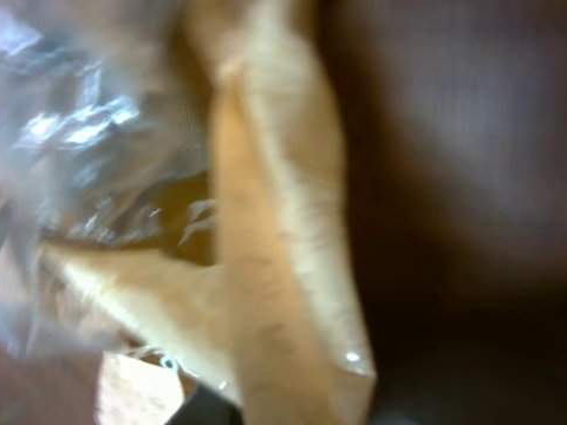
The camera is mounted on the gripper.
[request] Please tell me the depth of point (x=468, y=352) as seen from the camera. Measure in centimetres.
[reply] Depth: 7.5 cm.
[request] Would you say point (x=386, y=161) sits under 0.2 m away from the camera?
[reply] yes
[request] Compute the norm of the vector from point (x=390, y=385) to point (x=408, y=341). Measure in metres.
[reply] I get 0.013 m.
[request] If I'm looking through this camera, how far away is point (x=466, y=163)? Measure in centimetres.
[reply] The camera is 6.5 cm from point (x=466, y=163).
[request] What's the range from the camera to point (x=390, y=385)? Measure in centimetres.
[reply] Estimated at 8.7 cm.
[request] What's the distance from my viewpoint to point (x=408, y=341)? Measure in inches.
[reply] It's roughly 3.2 in from the lens.
